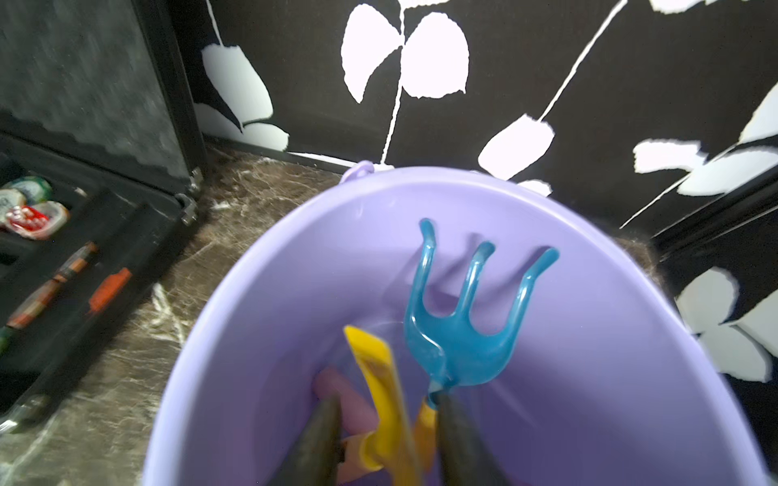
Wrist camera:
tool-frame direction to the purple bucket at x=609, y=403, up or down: down
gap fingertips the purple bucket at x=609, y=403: 0.13 meters
